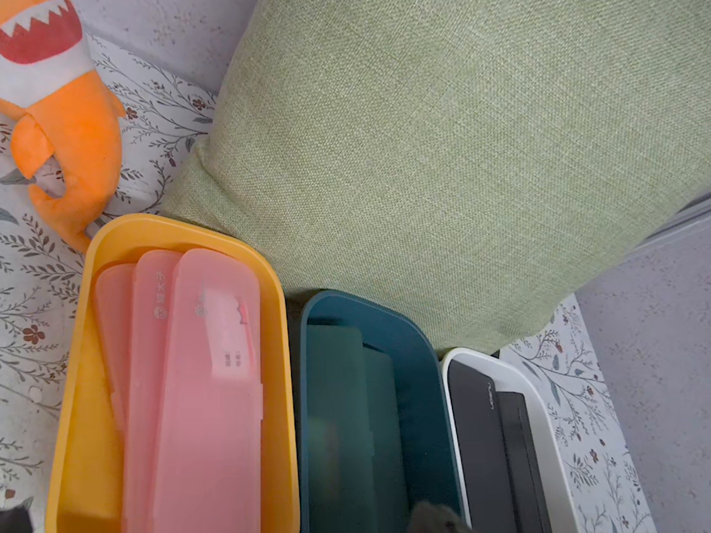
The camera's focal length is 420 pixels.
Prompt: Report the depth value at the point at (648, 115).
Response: About 34.5 centimeters.

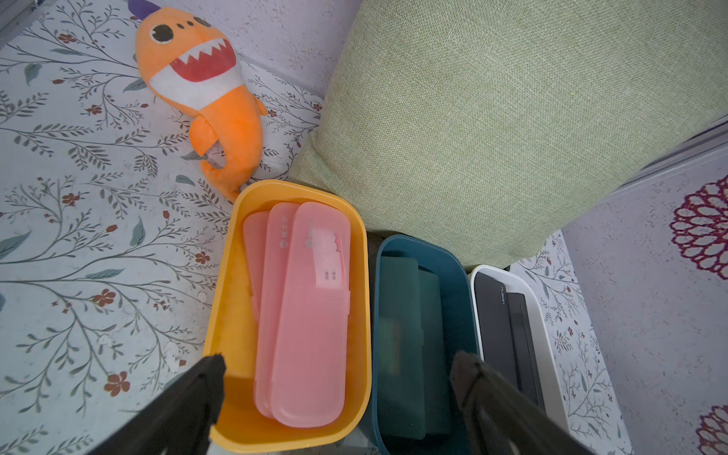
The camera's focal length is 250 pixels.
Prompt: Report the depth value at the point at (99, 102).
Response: About 30.8 centimeters.

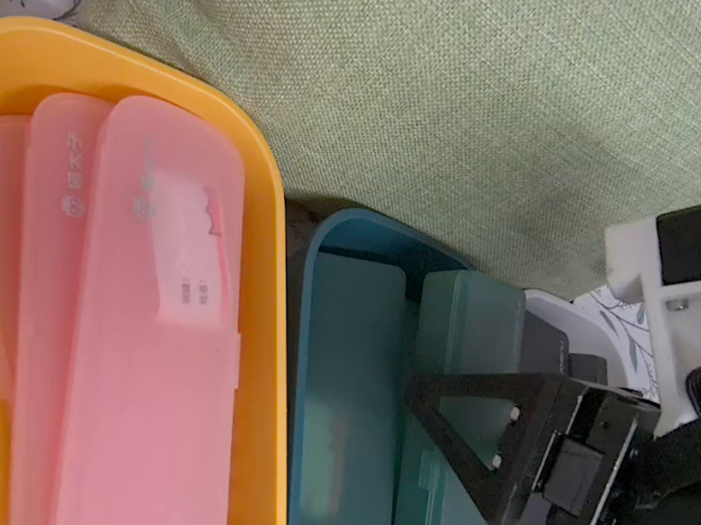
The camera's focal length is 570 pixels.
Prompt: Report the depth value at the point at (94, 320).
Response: About 21.2 centimeters.

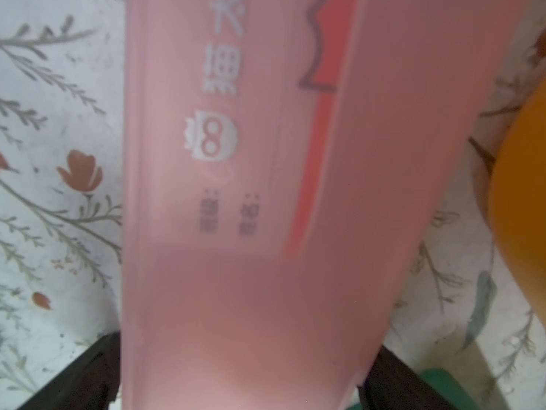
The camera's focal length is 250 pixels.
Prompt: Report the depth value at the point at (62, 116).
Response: About 6.2 centimeters.

